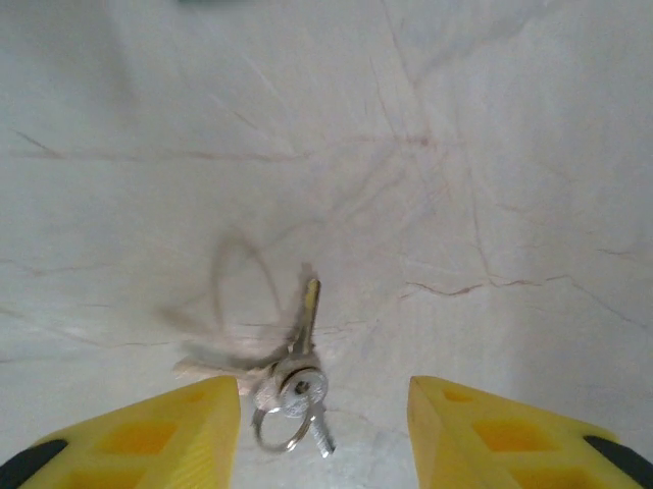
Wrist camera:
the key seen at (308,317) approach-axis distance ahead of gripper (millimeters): 32
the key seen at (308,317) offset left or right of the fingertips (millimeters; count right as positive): -4
